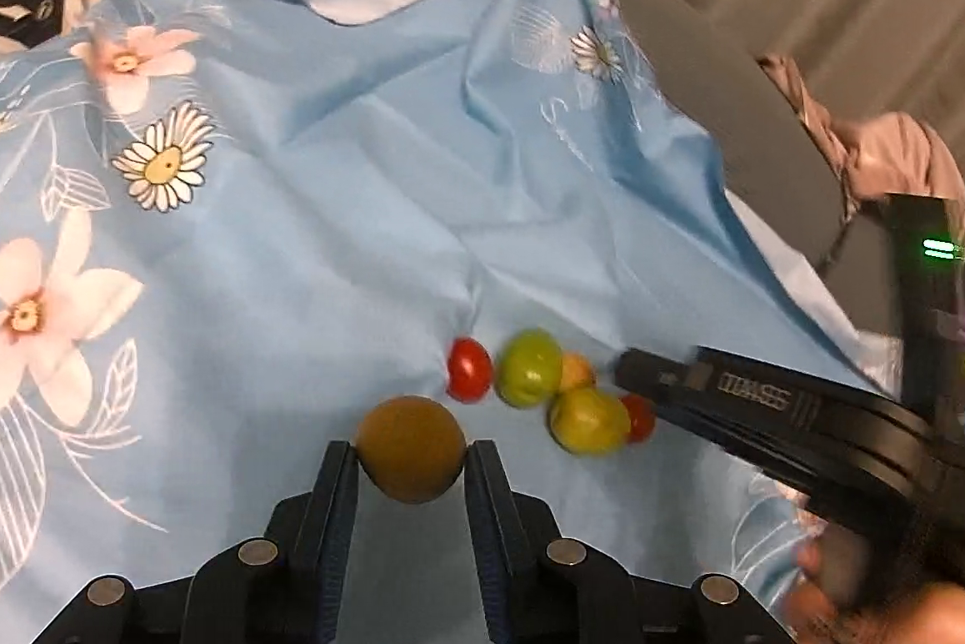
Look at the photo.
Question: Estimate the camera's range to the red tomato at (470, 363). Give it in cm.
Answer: 23.3 cm

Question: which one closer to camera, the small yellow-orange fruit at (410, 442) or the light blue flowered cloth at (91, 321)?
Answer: the small yellow-orange fruit

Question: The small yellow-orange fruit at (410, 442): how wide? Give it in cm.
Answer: 2.4 cm

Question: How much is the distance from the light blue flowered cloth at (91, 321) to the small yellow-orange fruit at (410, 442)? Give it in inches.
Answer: 5.6 in

